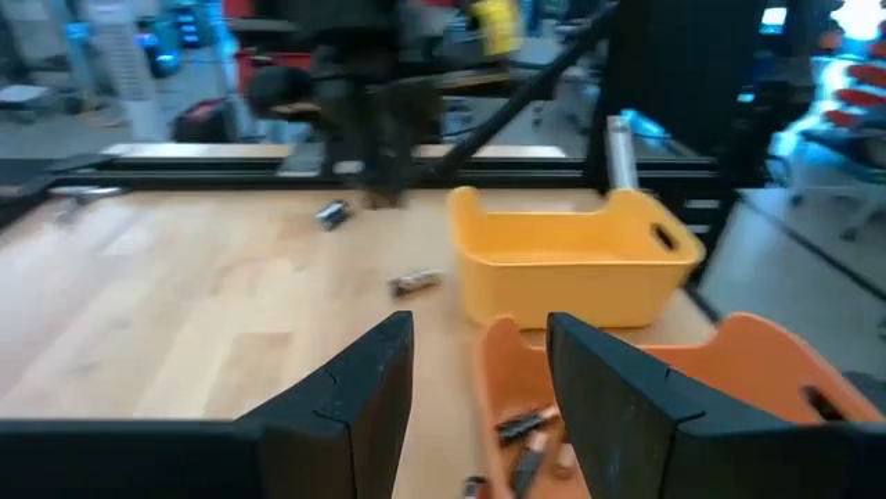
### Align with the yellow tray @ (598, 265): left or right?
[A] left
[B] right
B

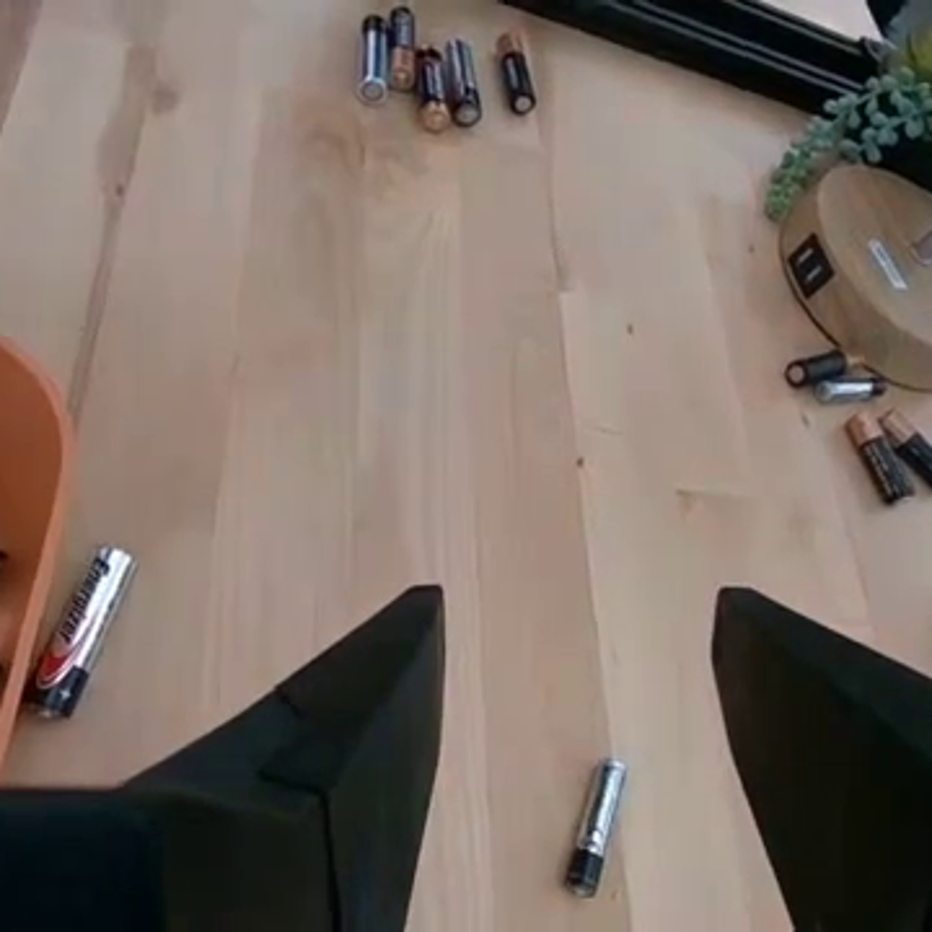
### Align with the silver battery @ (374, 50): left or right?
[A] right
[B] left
B

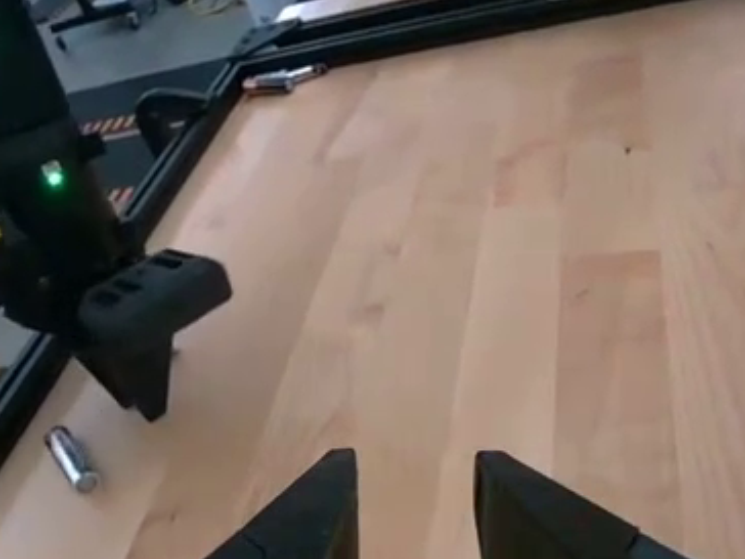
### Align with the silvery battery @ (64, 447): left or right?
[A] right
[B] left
B

